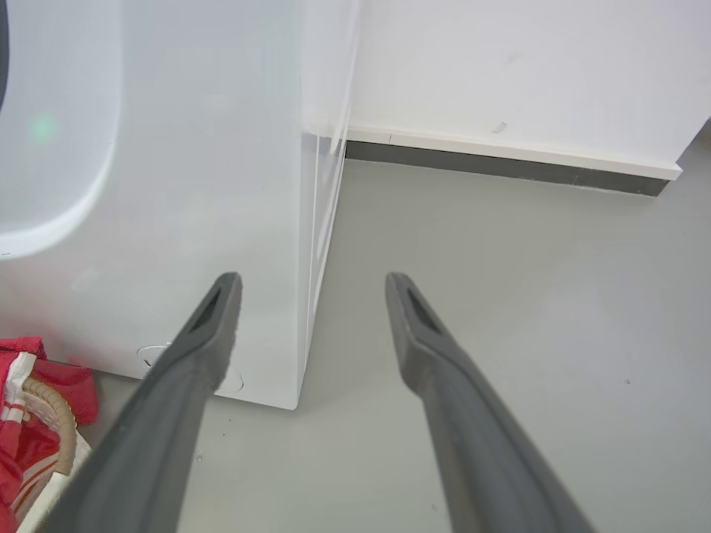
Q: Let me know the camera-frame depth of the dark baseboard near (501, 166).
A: 32.4 inches
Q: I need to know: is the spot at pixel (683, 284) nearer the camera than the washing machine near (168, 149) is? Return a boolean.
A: False
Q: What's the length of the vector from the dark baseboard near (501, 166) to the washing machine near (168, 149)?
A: 30.9 inches
